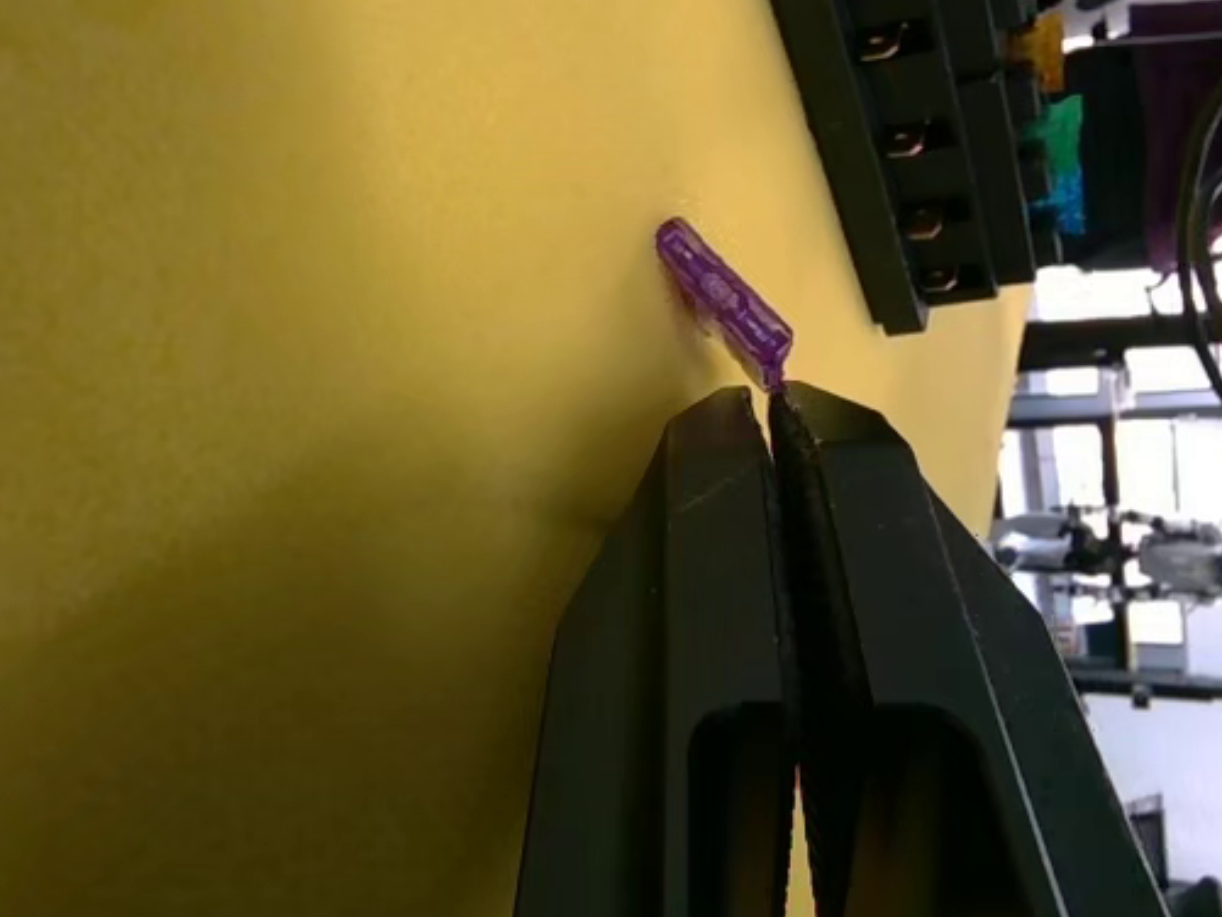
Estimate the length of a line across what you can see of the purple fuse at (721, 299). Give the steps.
Actual span ≈ 2.0 cm
Endpoints: (657, 230), (784, 366)
Span in pixels = √((784 - 657)² + (366 - 230)²) = 186 px
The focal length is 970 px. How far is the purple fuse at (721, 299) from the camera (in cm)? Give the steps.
Distance = focal length · actual span / span in pixels = 970 · 2.0 / 186 = 10.4 cm
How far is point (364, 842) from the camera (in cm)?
6.4
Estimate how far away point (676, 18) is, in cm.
11.4
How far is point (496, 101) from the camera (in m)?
0.081
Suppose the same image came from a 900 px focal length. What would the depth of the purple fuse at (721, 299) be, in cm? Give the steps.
Distance = focal length · actual span / span in pixels = 900 · 2.0 / 186 = 9.7 cm
